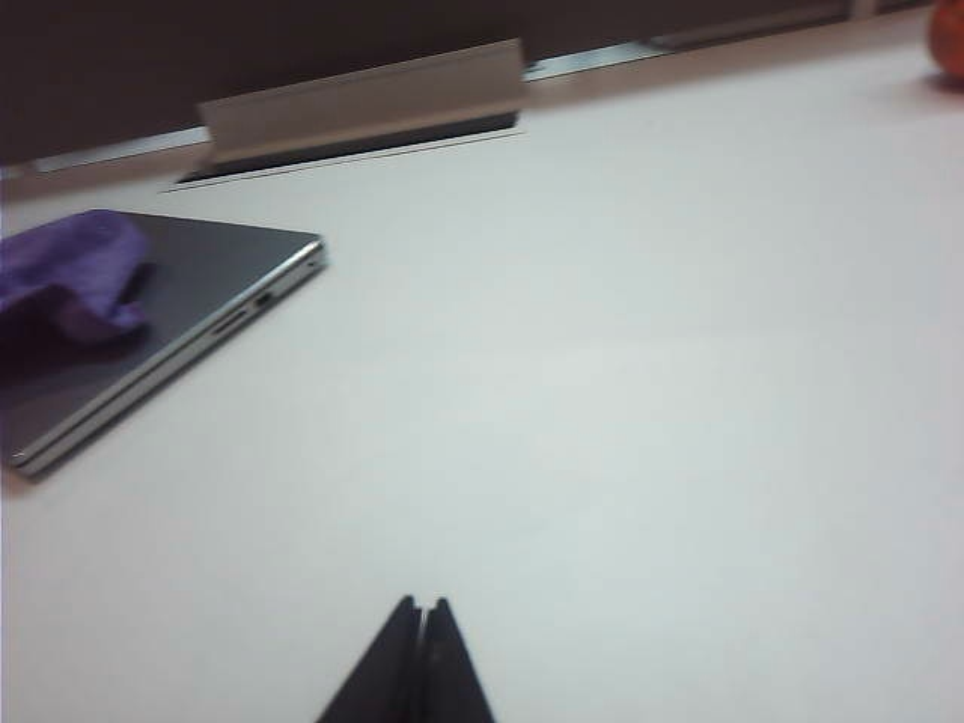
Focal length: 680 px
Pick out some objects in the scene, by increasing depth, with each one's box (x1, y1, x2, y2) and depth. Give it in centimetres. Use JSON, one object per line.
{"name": "purple cloth", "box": [0, 209, 148, 343], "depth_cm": 44.7}
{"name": "gray laptop", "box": [0, 214, 325, 474], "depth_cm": 46.5}

